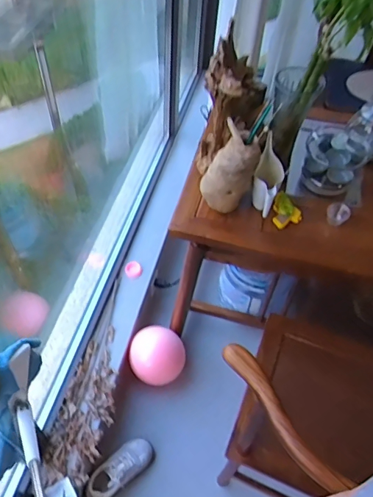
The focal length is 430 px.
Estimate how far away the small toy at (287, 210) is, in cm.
112.0
